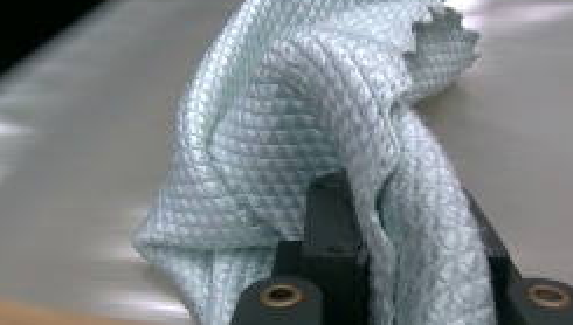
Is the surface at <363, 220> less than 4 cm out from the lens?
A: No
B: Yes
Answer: A: No
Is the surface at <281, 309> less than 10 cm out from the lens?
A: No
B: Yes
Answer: B: Yes
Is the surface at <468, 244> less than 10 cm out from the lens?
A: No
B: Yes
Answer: B: Yes
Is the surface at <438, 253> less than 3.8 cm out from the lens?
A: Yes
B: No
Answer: B: No
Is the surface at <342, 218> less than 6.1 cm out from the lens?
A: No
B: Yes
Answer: A: No
